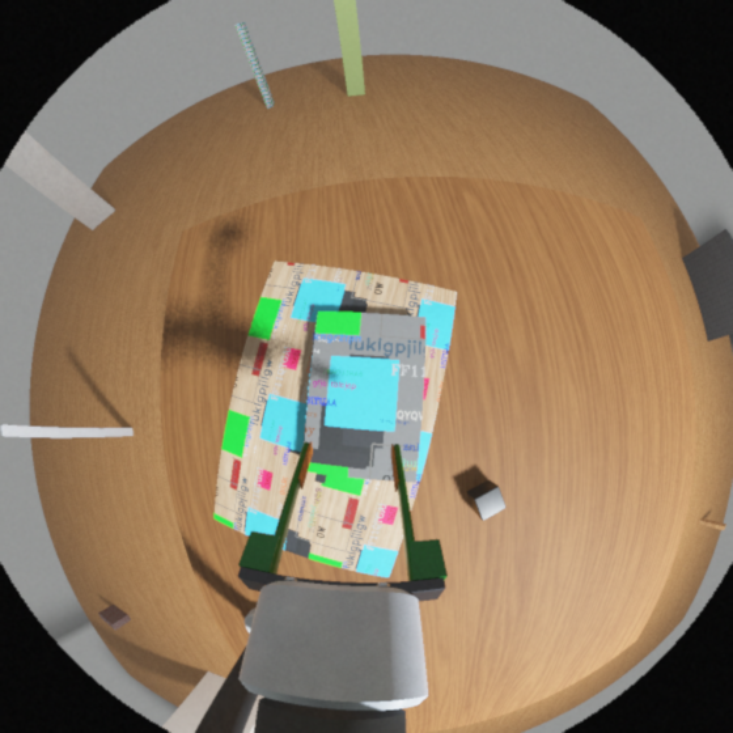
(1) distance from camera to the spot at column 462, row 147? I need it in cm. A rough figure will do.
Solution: 115 cm.
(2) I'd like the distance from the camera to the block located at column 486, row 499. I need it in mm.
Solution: 232 mm.
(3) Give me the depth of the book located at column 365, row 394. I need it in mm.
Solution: 263 mm.
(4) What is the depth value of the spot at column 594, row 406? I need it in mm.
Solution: 265 mm.
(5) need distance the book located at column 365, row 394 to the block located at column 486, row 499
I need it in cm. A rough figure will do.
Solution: 18 cm.
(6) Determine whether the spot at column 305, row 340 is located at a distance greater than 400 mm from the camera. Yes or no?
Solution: No.
